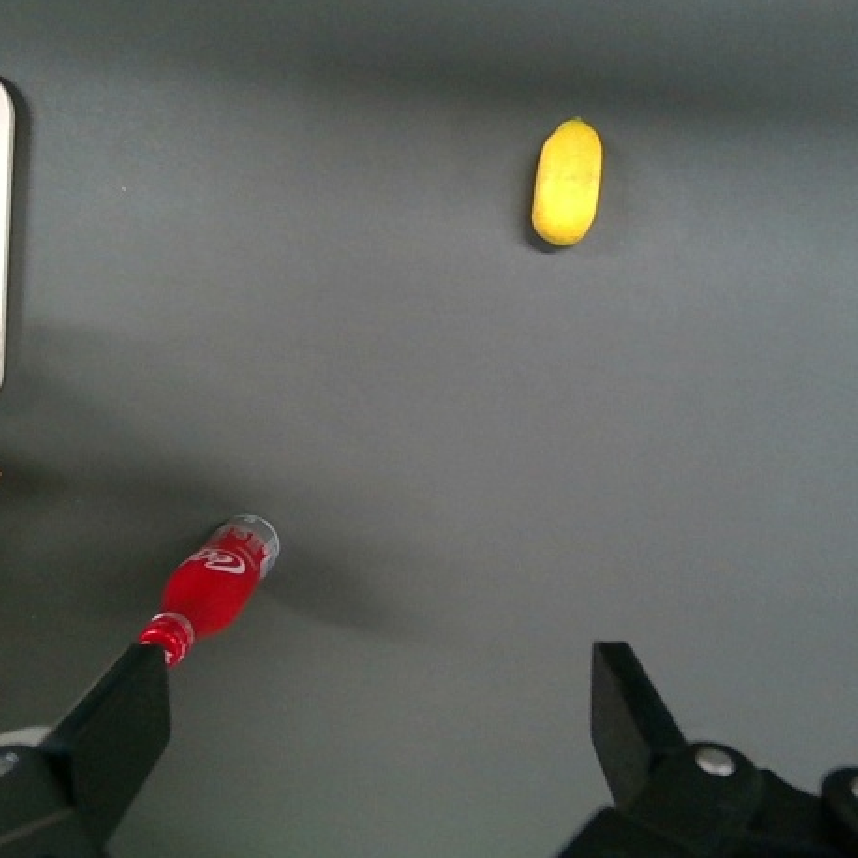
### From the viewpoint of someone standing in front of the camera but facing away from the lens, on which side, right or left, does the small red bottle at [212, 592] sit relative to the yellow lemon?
left

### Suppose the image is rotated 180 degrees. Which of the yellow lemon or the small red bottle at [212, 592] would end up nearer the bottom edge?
the yellow lemon

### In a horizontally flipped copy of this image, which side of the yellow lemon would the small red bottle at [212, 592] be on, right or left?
right

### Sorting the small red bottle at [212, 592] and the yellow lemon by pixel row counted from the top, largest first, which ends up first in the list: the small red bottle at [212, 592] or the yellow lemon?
the small red bottle

